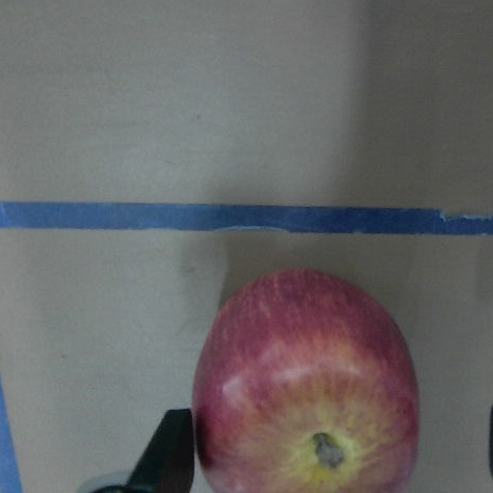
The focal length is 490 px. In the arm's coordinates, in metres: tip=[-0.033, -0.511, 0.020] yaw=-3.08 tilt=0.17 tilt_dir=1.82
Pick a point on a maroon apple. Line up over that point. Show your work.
Maroon apple: pixel (305, 395)
Spot straight below the gripper: (338, 417)
Offset right in the picture ≈ -0.011 m
Offset up in the picture ≈ 0.024 m
Picture right, in the arm's axes = (cos(yaw), sin(yaw)) = (cos(-3.08), sin(-3.08)) = (-0.998, -0.062)
Picture up, in the arm's axes = (-sin(yaw), cos(yaw)) = (0.062, -0.998)
Move = offset right × picture right + offset up × picture up = -0.011 × (-0.998, -0.062) + 0.024 × (0.062, -0.998) = (0.012, -0.023) m
New position = tip + move = (-0.033, -0.511) + (0.012, -0.023) = (-0.021, -0.534) m
Length of the move = √(0.012² + (-0.023)²) = 0.026 m
Lined up before the move (within 0.02 m)? 0.026 ≥ 0.02, so no
